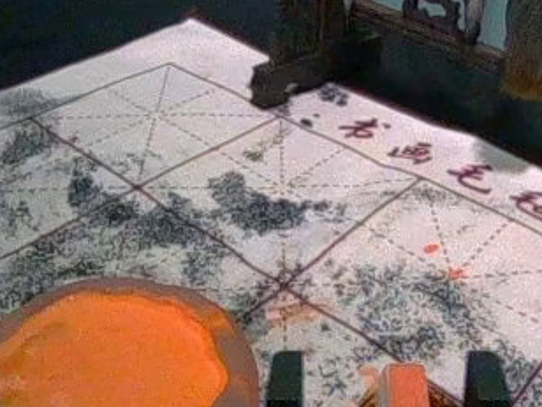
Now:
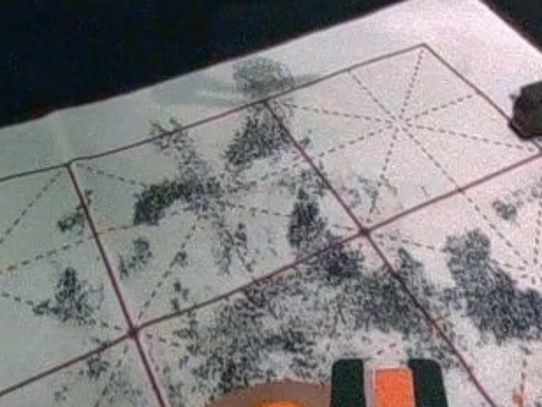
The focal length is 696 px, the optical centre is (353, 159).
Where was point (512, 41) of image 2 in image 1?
[245, 52]
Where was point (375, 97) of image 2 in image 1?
[132, 101]
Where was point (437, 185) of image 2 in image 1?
[195, 148]
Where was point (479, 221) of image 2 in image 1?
[233, 165]
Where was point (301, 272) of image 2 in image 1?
[85, 222]
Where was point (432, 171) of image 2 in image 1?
[188, 140]
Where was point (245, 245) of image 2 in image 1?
[29, 215]
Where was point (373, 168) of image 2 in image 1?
[138, 146]
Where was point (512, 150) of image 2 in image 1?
[253, 118]
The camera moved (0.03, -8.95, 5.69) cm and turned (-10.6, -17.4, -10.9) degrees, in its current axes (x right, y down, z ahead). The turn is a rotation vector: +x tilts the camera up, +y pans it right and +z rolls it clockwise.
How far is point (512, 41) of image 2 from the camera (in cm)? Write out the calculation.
Match in image 1: (245, 52)
Lens distortion: small
Without the rotation = (245, 52) rotated by (10.6, 17.4, 10.9) degrees = (494, -85)
Shift in y = -85 - 41 = -126 px
Pixels from centre = -85 - 159 = -244 px
Depth = (focal length × move down - pixels from centre × move ahead) / shift = (696 × (-8.95) - (-244) × 5.69) / (-126) = (-6229.2 - (-1388.36)) / (-126) = -4840.84 / (-126) = 38.4 cm
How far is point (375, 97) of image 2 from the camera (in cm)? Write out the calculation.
Match in image 1: (132, 101)
Lens distortion: small
Without the rotation = (132, 101) rotated by (10.6, 17.4, 10.9) degrees = (373, -48)
Shift in y = -48 - 97 = -145 px
Pixels from centre = -48 - 159 = -207 px
Depth = (focal length × move down - pixels from centre × move ahead) / shift = (696 × (-8.95) - (-207) × 5.69) / (-145) = (-6229.2 - (-1177.83)) / (-145) = -5051.37 / (-145) = 34.8 cm
